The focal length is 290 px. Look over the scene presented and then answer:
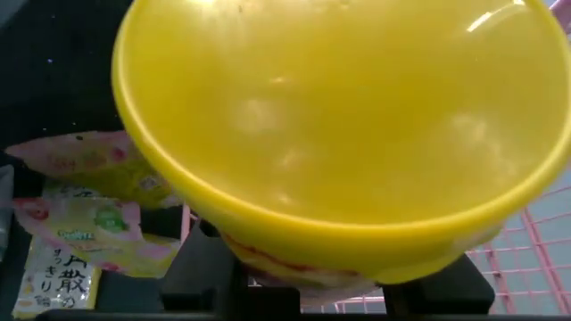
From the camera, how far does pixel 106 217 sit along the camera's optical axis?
30.9cm

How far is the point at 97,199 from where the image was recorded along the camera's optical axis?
1.010 feet

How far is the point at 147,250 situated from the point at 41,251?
0.260 m

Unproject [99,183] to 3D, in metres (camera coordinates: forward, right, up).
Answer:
(0.388, -0.244, -0.030)

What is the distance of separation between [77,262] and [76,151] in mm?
215

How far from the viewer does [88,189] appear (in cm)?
39.1

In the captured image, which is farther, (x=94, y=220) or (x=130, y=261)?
(x=130, y=261)

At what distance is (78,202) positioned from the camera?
314 millimetres

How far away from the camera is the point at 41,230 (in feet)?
1.133

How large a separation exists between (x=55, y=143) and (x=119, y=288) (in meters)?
0.249

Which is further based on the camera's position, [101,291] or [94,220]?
[101,291]

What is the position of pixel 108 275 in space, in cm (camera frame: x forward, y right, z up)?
(46.7, -27.9, -18.5)

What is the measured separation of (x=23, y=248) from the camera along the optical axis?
1.651 ft

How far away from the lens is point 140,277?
1.505ft

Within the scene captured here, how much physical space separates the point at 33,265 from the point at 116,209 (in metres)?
0.294

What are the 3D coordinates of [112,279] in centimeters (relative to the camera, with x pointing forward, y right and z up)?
(46.3, -27.0, -19.0)

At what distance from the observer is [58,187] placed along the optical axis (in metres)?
0.382

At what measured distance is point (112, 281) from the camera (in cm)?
46.2

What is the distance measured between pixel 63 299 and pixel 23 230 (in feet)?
0.567

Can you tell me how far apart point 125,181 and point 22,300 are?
267 millimetres
